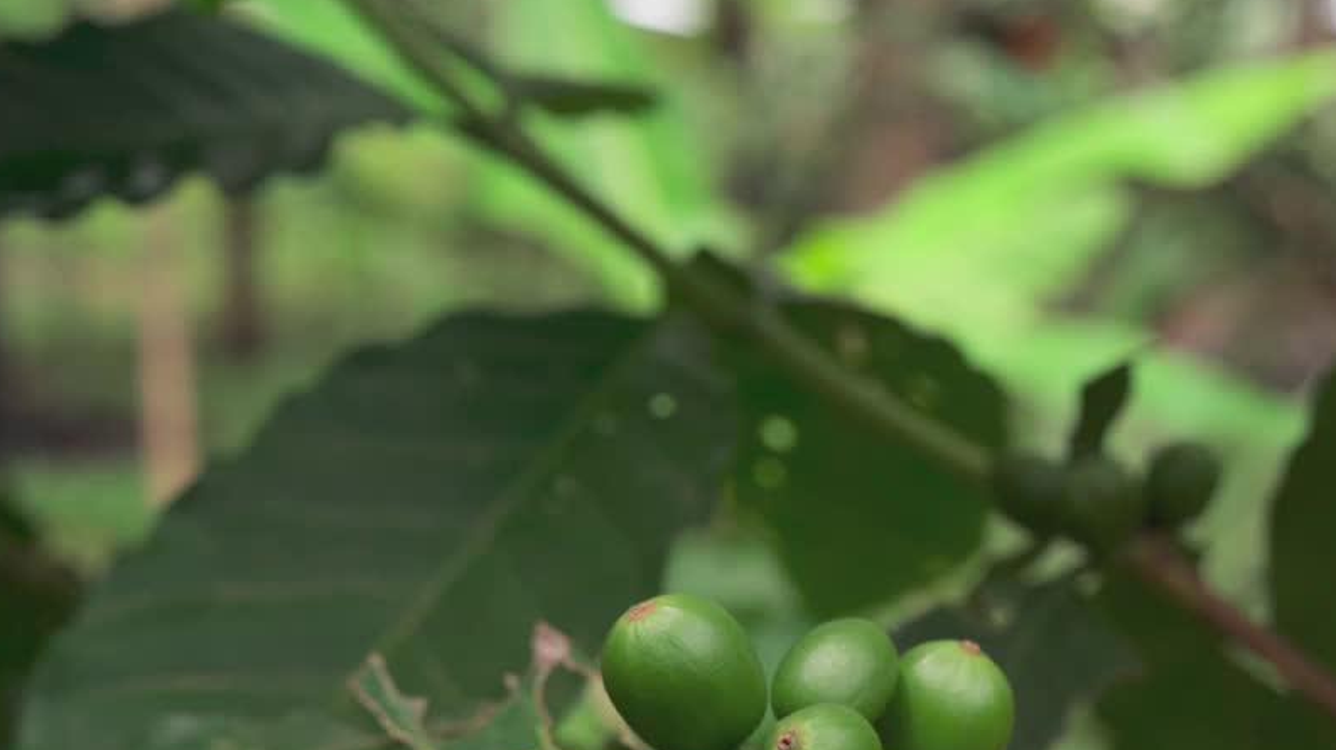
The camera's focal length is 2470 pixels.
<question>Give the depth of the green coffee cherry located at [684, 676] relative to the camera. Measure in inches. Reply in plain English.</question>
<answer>The green coffee cherry located at [684, 676] is at a depth of 8.7 inches.</answer>
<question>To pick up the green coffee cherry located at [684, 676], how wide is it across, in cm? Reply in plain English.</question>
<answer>The green coffee cherry located at [684, 676] has a width of 1.3 centimetres.</answer>
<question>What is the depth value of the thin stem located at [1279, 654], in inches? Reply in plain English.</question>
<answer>Looking through the camera, the thin stem located at [1279, 654] is about 12.6 inches away.</answer>
